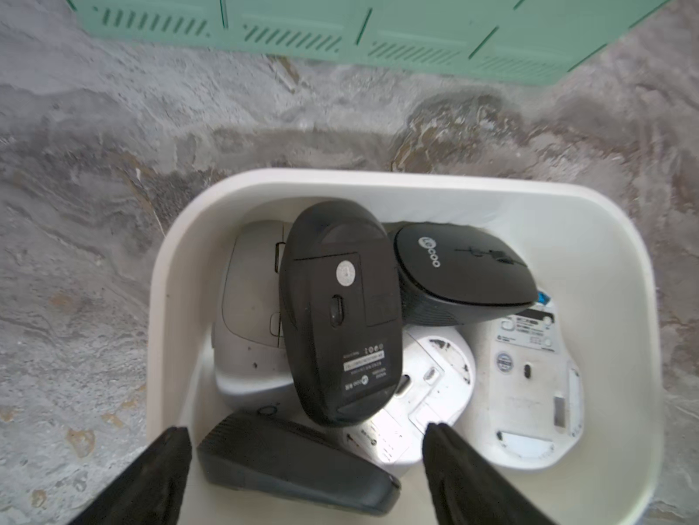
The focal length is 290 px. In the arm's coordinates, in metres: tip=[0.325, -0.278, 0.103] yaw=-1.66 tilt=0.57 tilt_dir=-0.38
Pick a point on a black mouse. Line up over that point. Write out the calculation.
Black mouse: at (338, 274)
Spot straight below the gripper: (292, 397)
Error right in the picture ≈ 0.018 m
Error up in the picture ≈ 0.050 m
Picture right, in the arm's axes = (cos(yaw), sin(yaw)) = (cos(-1.66), sin(-1.66)) = (-0.089, -0.996)
Picture up, in the arm's axes = (-sin(yaw), cos(yaw)) = (0.996, -0.089)
Move = error right · picture right + error up · picture up = 0.018 · (-0.089, -0.996) + 0.050 · (0.996, -0.089) = (0.048, -0.022) m
Goal = tip + move = (0.325, -0.278) + (0.048, -0.022) = (0.373, -0.300) m
Distance to move = √(0.048² + (-0.022)²) = 0.053 m
Already lined up (within 0.02 m)? 0.053 ≥ 0.02, so no
